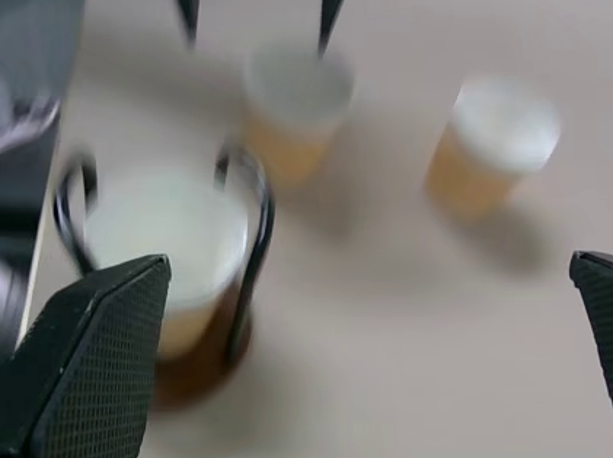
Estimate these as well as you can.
<question>Has the spot at (310, 71) got more than 0.16 m of space between it and the camera? Write 1 for yes and 0 for no.</question>
<answer>1</answer>
<question>Checking: how far is the spot at (299, 76) from my camera right now?</question>
<answer>around 0.357 m</answer>
<question>Pick the farther one: the spot at (600, 294) or the spot at (88, 393).</question>
<answer>the spot at (600, 294)</answer>
<question>Which one is deeper in the image, the spot at (449, 226) or the spot at (130, 336)?</question>
<answer>the spot at (449, 226)</answer>
